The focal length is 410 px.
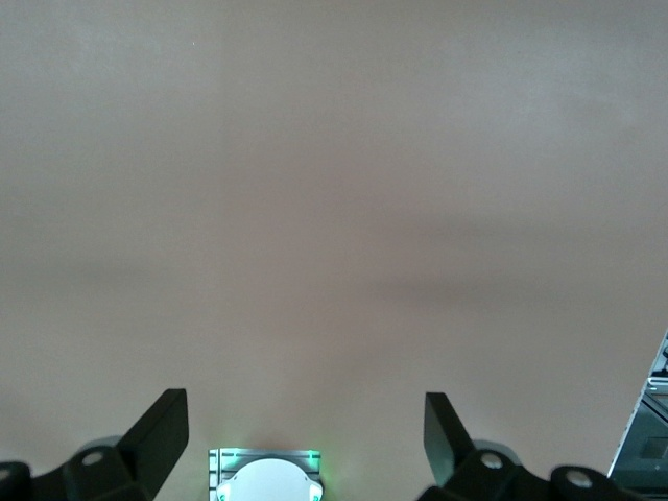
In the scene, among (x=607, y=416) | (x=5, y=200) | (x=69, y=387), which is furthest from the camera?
(x=607, y=416)

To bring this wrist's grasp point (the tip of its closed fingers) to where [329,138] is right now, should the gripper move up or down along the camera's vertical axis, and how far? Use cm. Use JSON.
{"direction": "up", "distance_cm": 21.4}

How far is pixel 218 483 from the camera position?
2.381ft

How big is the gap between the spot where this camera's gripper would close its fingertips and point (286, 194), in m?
0.430

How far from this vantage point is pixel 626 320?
68.0 centimetres

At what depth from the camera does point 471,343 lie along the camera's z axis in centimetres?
67.0

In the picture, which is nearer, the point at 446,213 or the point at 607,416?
the point at 446,213

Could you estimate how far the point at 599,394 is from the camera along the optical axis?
0.727 meters

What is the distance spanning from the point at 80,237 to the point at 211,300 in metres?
0.200

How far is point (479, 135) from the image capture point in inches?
22.12

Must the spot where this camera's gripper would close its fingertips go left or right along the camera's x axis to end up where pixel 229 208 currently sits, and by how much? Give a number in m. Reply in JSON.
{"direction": "left", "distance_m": 0.140}

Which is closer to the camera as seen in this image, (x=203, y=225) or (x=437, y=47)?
(x=437, y=47)

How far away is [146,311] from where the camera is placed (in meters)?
0.608

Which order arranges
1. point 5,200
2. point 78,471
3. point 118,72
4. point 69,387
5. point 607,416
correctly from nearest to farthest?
point 78,471
point 118,72
point 5,200
point 69,387
point 607,416

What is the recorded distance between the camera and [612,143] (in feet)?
1.903

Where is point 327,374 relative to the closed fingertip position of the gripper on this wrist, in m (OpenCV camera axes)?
(-0.005, 0.142, 0.504)

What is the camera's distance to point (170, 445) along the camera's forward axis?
0.440 ft

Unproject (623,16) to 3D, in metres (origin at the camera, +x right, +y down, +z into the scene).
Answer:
(0.377, -0.310, 0.527)

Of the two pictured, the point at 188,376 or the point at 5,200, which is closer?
the point at 5,200

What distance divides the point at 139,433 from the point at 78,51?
0.545m

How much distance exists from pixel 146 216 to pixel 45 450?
0.459 m

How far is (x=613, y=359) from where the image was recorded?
0.704 meters

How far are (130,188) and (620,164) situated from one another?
0.703 metres

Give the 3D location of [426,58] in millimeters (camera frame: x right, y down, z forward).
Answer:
(117, -252, 525)

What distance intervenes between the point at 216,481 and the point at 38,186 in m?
0.568

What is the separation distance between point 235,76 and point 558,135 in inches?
17.83

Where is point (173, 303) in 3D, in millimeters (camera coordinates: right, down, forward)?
(-245, 77, 607)
